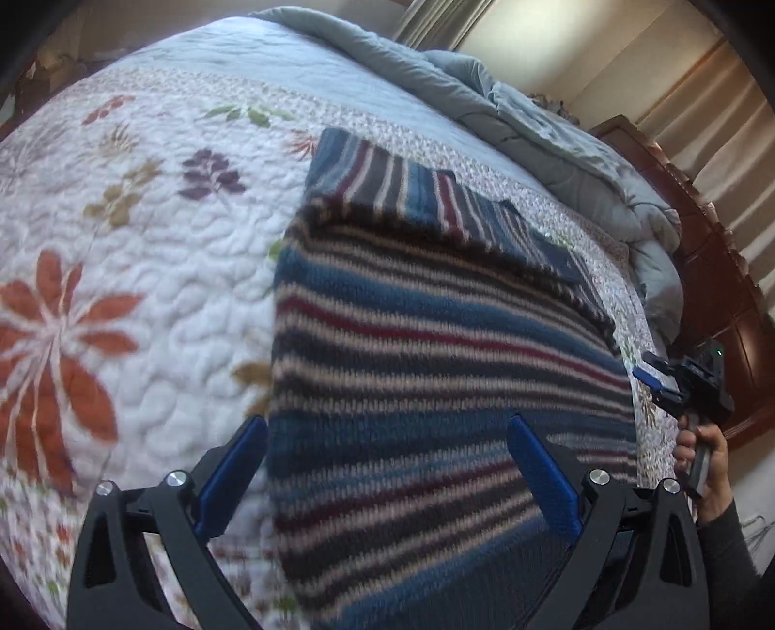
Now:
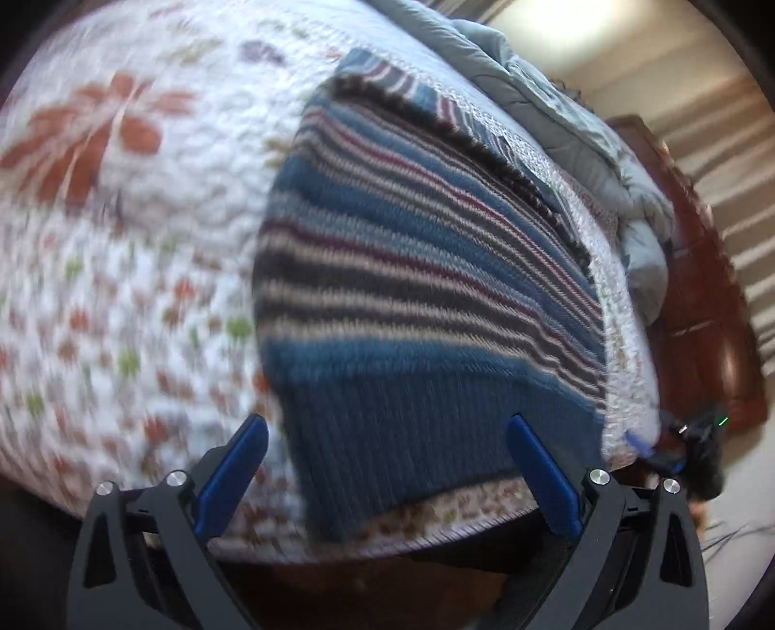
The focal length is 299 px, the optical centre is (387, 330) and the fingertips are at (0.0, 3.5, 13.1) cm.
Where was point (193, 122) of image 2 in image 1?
[142, 361]
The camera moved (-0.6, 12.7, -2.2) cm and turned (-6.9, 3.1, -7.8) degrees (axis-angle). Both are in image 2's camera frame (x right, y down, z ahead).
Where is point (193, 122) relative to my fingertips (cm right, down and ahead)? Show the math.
Match in image 1: (142, 361)
Lens distortion: too large to triangulate
Depth by eye: about 13.6 cm
Right of the camera: about -13.5 cm
Down from the camera: about -14.5 cm
Offset = (right, down, depth) - fingertips = (-13.5, -14.5, 13.6) - (0.0, 3.5, 13.1) = (-13.5, -18.0, 0.5) cm
If I closed now, would that point be between the fingertips? no
